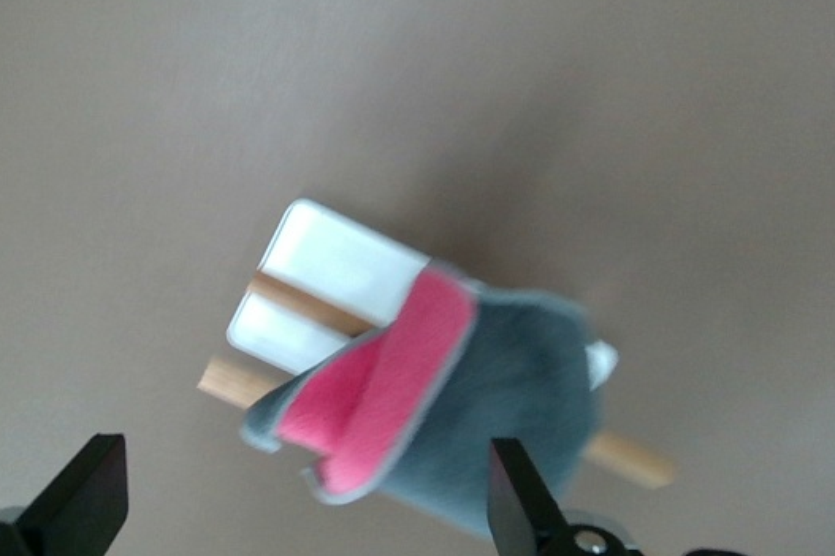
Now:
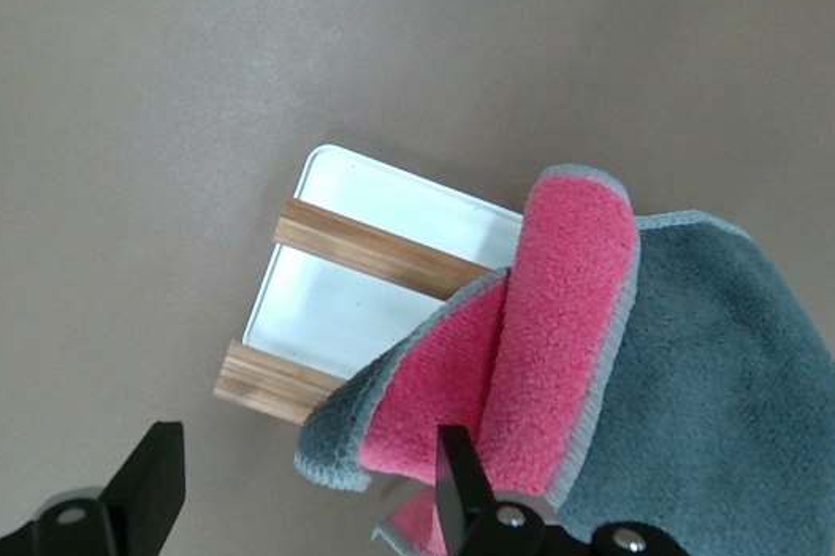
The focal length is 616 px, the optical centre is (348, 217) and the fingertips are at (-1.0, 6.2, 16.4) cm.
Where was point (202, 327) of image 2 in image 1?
[198, 331]
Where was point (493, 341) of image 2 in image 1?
[366, 374]
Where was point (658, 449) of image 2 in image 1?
[458, 445]
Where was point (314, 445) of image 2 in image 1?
[252, 422]
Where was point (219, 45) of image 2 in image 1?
[231, 120]
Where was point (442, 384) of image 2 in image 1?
[332, 395]
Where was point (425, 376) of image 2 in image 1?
[322, 390]
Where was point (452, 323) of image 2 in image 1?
[343, 361]
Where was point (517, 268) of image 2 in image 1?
[388, 333]
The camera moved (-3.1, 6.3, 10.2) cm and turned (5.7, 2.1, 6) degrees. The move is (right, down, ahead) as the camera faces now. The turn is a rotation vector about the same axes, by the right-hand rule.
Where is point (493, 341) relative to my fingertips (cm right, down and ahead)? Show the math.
In image 1: (366, 374)
Lens distortion: small
Corrected for the turn = (366, 374) rotated by (-5.7, -2.1, -6) degrees = (364, 439)
Parallax in x = 364 − 493 = -129 px
Pixels from centre = 364 − 348 = 16 px
Depth = (focal length × move right − pixels from centre × move ahead) ÷ parallax = (616 × (-3.1) − 16 × 10.2) ÷ (-129) = (-1909.6 − 163.2) ÷ (-129) = -2072.8 ÷ (-129) = 16.1 cm
Right of the camera = (x − centre x) × depth ÷ focal length = (493 − 348) × 16.1 ÷ 616 = 3.8 cm
Down from the camera = (y − centre y) × depth ÷ focal length = (341 − 217) × 16.1 ÷ 616 = 3.2 cm
From the fingertips = (right, down, depth) − fingertips = (3.8, 3.2, 16.1) − (-1.0, 6.2, 16.4) = (4.8, -3.0, -0.3) cm
Between the fingers? no
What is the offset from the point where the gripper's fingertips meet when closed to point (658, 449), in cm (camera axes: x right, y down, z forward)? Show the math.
In image 1: (458, 445)
Lens distortion: small
Corrected for the turn = (458, 445) rotated by (-5.7, -2.1, -6) degrees = (466, 503)
Parallax in x = 466 − 658 = -192 px
Pixels from centre = 466 − 348 = 118 px
Depth = (focal length × move right − pixels from centre × move ahead) ÷ parallax = (616 × (-3.1) − 118 × 10.2) ÷ (-192) = (-1909.6 − 1203.6) ÷ (-192) = -3113.2 ÷ (-192) = 16.2 cm
Right of the camera = (x − centre x) × depth ÷ focal length = (658 − 348) × 16.2 ÷ 616 = 8.2 cm
Down from the camera = (y − centre y) × depth ÷ focal length = (449 − 217) × 16.2 ÷ 616 = 6.1 cm
From the fingertips = (right, down, depth) − fingertips = (8.2, 6.1, 16.2) − (-1.0, 6.2, 16.4) = (9.2, -0.1, -0.2) cm
Between the fingers? no
